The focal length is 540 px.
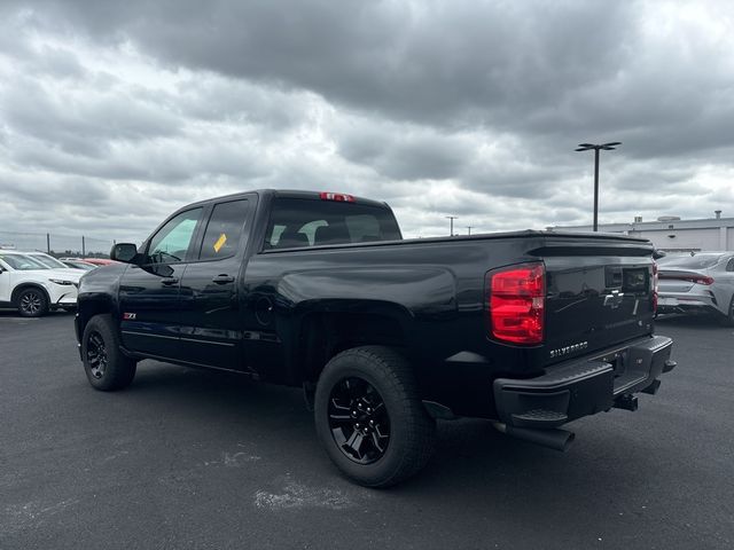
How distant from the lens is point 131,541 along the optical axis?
274 cm

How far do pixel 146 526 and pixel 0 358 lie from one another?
635 centimetres

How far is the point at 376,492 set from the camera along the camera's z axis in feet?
10.8

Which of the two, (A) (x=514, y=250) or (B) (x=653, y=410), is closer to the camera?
(A) (x=514, y=250)

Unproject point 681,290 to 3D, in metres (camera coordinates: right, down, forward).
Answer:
(5.84, 0.29, 10.02)

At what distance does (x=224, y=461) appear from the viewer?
379cm

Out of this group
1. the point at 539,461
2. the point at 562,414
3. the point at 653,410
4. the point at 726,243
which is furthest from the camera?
the point at 726,243

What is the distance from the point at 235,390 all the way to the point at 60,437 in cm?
178

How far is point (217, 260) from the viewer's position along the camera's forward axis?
171 inches

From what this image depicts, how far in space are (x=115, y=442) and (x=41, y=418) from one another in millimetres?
1133

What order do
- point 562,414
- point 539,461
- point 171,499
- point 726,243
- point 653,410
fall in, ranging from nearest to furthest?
1. point 562,414
2. point 171,499
3. point 539,461
4. point 653,410
5. point 726,243

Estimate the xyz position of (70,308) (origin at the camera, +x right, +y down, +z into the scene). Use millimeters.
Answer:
(-7463, 852, 13602)

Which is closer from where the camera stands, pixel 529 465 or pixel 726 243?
pixel 529 465

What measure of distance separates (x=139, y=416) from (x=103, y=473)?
128 cm

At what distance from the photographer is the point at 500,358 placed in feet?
9.06

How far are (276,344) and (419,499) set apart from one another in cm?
141

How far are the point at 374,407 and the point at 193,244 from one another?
238 cm

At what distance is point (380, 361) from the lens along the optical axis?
3.20m

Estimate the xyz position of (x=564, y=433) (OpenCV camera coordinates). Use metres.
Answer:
(1.02, 0.82, 2.78)

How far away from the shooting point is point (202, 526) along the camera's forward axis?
2.89 m

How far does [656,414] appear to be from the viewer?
4832 mm

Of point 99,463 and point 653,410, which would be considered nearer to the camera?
point 99,463

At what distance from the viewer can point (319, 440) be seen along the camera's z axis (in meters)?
3.92
